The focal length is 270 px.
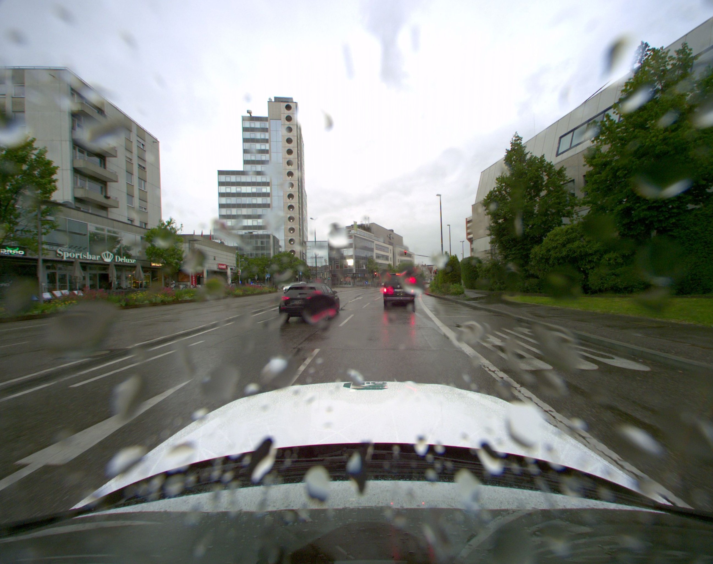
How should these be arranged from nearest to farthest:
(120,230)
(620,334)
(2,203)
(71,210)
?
(620,334) < (2,203) < (71,210) < (120,230)

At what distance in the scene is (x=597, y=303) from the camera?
38.0ft

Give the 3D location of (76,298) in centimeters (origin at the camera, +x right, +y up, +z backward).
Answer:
(-1467, -92, -1373)

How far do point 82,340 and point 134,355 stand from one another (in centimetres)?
292

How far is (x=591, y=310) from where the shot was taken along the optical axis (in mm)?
10577

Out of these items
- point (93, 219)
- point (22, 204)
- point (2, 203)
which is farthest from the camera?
point (93, 219)

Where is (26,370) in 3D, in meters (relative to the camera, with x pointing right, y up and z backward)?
(-5.96, -1.57, -4.74)

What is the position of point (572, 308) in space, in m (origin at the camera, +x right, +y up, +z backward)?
(9.11, -1.18, -11.49)

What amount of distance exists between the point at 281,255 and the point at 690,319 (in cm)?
7669

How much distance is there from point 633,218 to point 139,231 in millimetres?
43272

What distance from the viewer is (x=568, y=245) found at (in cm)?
1628

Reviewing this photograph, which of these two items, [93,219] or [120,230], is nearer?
[93,219]

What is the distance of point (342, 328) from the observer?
27.4ft

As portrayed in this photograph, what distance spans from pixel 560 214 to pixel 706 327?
45.1ft

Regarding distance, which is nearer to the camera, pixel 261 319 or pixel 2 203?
pixel 261 319

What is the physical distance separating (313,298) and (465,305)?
10076mm

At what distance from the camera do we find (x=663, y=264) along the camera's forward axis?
13085 mm

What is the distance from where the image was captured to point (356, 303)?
652 inches

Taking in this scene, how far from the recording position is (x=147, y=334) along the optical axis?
783 cm

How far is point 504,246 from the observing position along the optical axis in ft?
78.2

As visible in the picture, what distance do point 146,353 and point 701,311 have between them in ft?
50.6

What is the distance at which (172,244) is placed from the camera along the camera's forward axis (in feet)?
96.4

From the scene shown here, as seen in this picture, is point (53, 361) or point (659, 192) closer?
point (53, 361)
